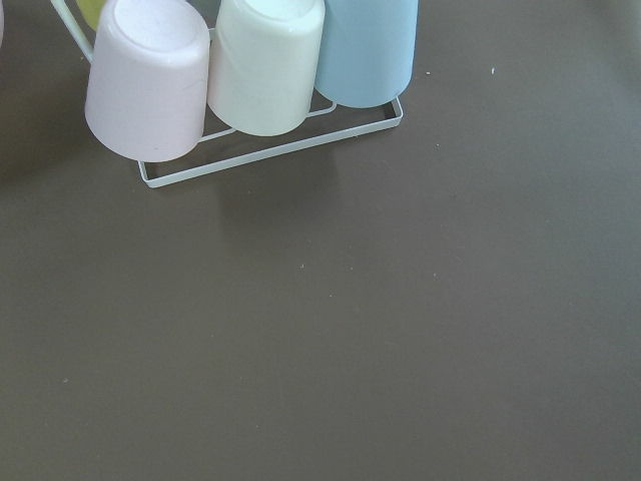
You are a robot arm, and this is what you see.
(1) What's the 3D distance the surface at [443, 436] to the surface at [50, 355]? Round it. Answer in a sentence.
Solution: The estimated distance from the surface at [50, 355] to the surface at [443, 436] is 31 cm.
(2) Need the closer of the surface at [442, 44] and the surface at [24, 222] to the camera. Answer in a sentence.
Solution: Checking the surface at [442, 44] against the surface at [24, 222], the one with less depth is the surface at [24, 222].
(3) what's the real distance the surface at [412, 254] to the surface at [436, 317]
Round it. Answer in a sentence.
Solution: Taking depth into account, the surface at [412, 254] and the surface at [436, 317] are 5 cm apart.
